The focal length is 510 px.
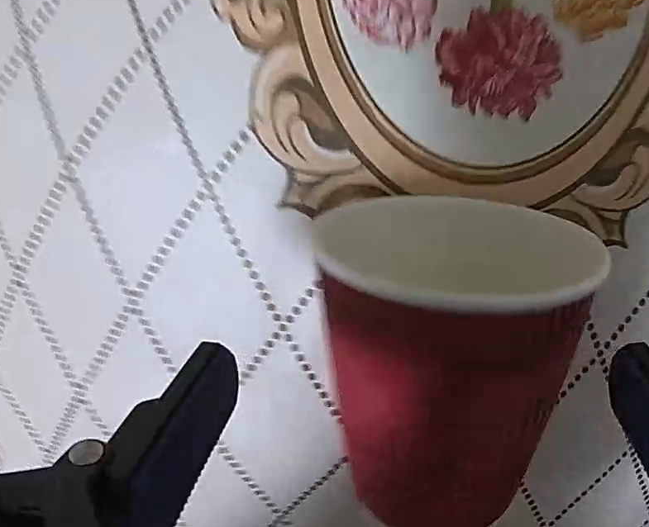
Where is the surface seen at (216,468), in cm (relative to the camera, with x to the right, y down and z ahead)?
(-5.6, 10.1, 23.2)

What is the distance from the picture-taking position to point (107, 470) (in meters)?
0.076

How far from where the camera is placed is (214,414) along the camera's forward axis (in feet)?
0.363

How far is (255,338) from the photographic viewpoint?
0.691 ft

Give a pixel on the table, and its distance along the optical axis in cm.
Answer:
[103, 173], 20.0 cm

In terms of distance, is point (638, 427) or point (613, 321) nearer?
point (638, 427)

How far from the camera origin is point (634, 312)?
190 millimetres

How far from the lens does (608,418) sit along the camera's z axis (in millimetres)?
205

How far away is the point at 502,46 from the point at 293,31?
0.080 m

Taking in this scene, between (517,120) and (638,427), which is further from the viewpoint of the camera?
(517,120)

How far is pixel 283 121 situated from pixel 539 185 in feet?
0.334

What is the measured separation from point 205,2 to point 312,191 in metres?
0.087

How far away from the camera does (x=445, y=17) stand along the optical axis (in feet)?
0.553

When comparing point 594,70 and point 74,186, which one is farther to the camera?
point 74,186

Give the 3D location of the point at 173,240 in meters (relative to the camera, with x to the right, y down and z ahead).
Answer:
(-0.063, -0.008, 0.204)

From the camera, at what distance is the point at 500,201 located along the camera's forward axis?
0.604ft

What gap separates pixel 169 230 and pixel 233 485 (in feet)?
0.418

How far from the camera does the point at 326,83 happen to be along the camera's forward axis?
181 mm
